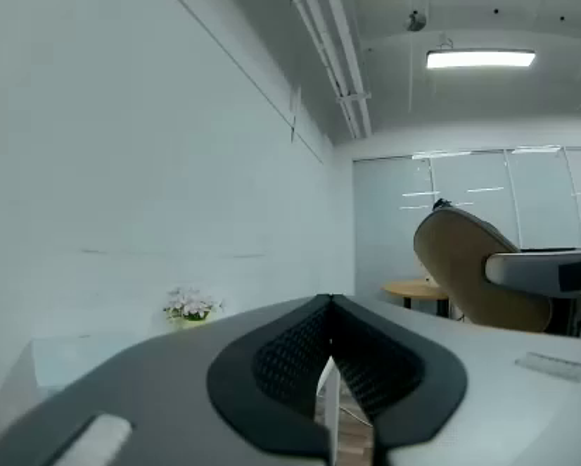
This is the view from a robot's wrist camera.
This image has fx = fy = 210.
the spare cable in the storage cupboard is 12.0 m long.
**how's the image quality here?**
it's a bit soft and blurry, with pale, washed-out colours.

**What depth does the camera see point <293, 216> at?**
169cm.

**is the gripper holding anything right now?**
no, nothing

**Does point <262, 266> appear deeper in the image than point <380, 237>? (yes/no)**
No.

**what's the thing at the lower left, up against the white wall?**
a bunch of flowers

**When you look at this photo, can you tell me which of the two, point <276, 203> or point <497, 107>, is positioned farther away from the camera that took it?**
Point <497, 107>.

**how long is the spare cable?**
12.0 m

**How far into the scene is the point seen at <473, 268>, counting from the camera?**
17cm.

